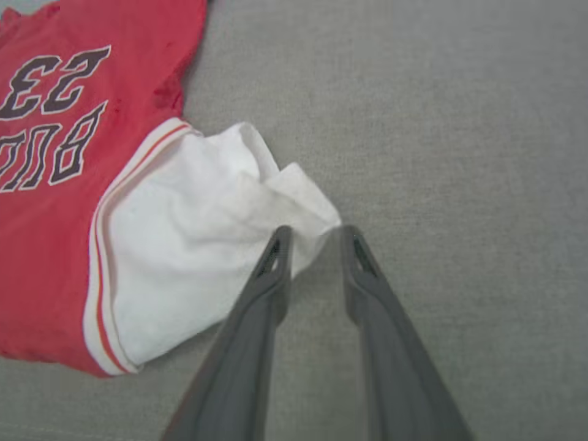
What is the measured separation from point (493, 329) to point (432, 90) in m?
0.14

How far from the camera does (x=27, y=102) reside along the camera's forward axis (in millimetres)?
263

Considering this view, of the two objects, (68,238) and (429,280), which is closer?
(429,280)

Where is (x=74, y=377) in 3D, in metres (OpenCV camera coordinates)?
(-0.117, 0.084, 0.163)

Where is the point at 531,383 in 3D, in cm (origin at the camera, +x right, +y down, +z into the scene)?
(10.0, 6.9, 11.7)

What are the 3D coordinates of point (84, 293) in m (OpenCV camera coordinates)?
(-0.102, 0.036, 0.151)

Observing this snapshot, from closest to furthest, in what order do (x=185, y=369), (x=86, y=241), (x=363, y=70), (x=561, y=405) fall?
1. (x=561, y=405)
2. (x=185, y=369)
3. (x=86, y=241)
4. (x=363, y=70)

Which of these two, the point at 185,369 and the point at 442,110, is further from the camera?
the point at 442,110

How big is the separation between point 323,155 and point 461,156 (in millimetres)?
79

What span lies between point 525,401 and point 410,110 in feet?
0.53

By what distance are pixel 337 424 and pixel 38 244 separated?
19.6 centimetres

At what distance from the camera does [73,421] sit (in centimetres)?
15.3

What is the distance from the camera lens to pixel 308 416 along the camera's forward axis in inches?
5.21

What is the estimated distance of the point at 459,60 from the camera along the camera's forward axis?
193 millimetres

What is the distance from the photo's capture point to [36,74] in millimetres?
281

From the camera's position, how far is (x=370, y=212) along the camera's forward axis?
160mm

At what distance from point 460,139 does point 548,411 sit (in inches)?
5.42

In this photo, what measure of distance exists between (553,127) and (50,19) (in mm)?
476

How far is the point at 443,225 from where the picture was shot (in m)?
0.15

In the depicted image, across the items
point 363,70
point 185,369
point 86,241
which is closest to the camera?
point 185,369

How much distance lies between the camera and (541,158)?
0.15m

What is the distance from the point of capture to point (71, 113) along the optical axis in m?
0.24

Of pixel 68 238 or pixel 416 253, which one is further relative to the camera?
pixel 68 238
